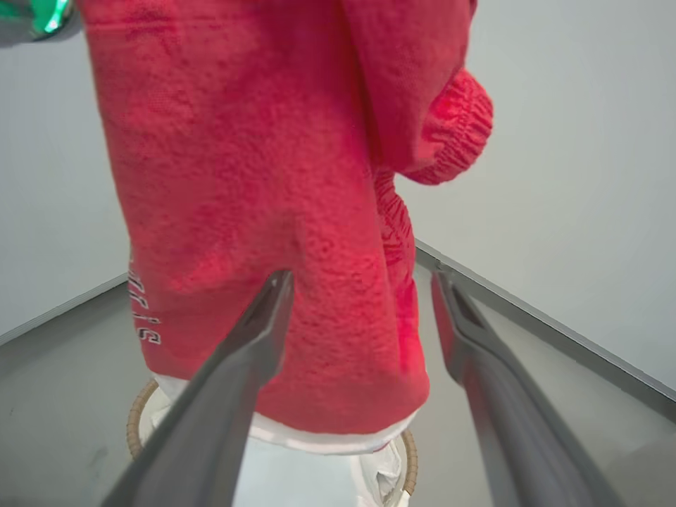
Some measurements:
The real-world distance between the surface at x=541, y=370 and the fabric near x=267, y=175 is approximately 69.2 cm.
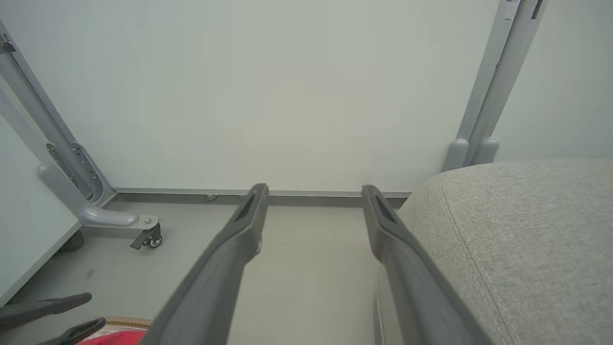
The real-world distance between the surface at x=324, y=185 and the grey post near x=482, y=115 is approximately 37.4 cm.
